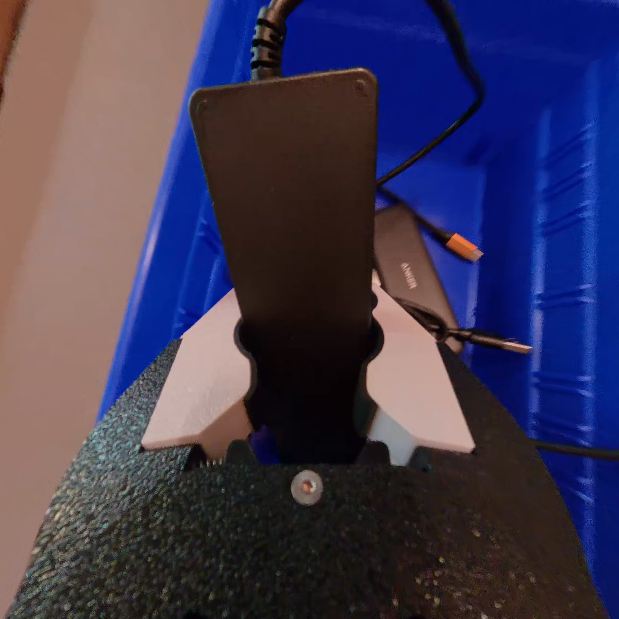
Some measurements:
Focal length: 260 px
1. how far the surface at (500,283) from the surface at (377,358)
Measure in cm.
15.5
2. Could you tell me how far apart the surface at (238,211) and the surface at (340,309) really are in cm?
4.4
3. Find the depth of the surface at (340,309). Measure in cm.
8.7
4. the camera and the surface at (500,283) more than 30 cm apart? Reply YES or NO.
NO
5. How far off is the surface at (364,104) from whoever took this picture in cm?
6.1
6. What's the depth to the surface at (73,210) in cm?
21.0
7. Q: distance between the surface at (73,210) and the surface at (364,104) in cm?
25.4
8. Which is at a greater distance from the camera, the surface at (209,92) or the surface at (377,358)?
surface at (377,358)
